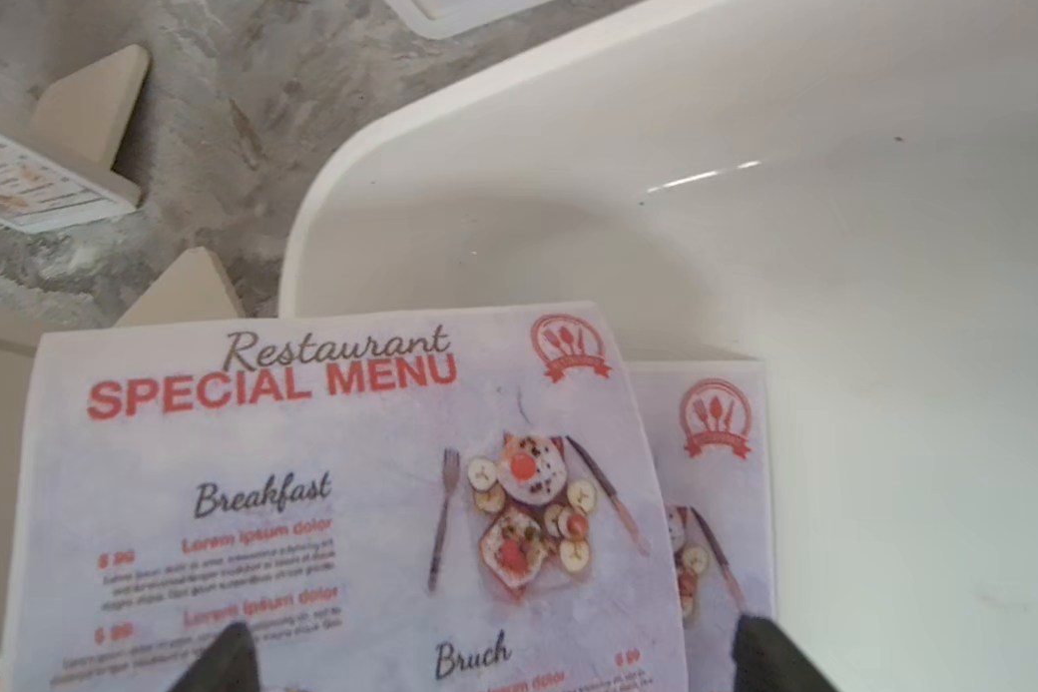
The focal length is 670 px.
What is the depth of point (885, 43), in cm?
16.1
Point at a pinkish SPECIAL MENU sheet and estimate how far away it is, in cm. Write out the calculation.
Position in the image: (384, 489)
Endpoints: (10, 595), (676, 595)
Size in pixels = 676 - 10 = 666 px
Actual size: about 14.3 cm
Depth = focal length * actual size / size in pixels = 670 * 14.3 / 666 = 14.4 cm
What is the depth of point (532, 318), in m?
0.178
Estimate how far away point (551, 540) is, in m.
0.161
